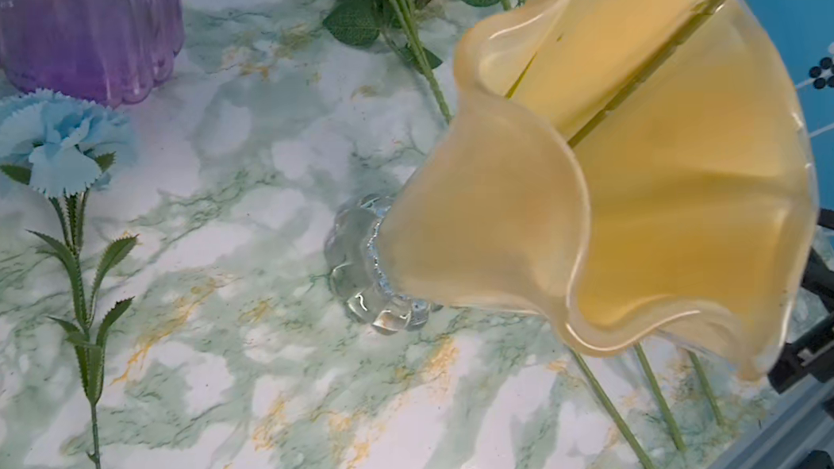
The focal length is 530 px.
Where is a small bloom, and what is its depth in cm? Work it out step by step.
Pixel: (43, 131)
Endpoints: (30, 178), (66, 96)
Size in pixels = sqrt((66 - 30)**2 + (178 - 96)**2) = 90 px
Actual size ~ 4.1 cm
Distance from the camera = focal length * actual size / size in pixels = 530 * 4.1 / 90 = 24.1 cm
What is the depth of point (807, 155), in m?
0.20
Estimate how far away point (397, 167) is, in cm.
38.9
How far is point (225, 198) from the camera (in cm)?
33.4
